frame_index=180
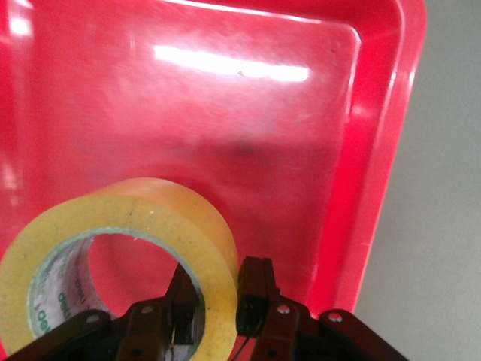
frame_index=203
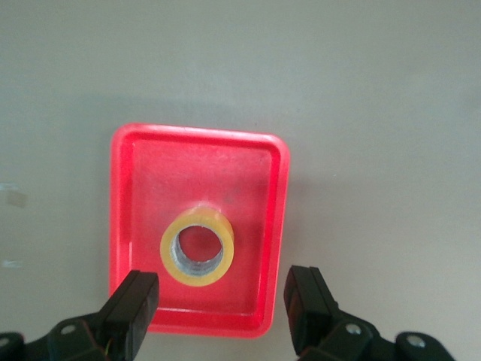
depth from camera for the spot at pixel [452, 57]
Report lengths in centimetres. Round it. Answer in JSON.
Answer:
{"answer_cm": 44}
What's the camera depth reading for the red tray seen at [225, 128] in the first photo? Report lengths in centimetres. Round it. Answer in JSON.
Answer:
{"answer_cm": 19}
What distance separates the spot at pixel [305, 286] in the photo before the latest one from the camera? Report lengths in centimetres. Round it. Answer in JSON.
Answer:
{"answer_cm": 22}
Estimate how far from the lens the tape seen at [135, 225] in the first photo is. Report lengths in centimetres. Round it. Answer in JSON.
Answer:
{"answer_cm": 12}
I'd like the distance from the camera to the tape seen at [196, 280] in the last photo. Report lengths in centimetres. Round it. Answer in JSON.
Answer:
{"answer_cm": 44}
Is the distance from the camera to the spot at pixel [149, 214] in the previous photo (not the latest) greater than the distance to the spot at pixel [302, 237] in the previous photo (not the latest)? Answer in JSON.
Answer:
{"answer": false}
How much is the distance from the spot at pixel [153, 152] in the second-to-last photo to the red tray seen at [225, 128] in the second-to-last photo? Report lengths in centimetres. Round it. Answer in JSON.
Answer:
{"answer_cm": 5}
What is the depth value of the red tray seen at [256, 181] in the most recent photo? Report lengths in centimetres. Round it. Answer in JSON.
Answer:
{"answer_cm": 47}
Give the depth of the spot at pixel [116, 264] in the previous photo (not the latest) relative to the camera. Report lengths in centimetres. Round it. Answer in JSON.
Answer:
{"answer_cm": 22}
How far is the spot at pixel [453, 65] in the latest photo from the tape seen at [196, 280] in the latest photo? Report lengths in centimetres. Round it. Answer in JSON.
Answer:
{"answer_cm": 51}
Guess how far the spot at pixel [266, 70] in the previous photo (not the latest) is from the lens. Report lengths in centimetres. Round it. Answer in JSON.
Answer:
{"answer_cm": 19}
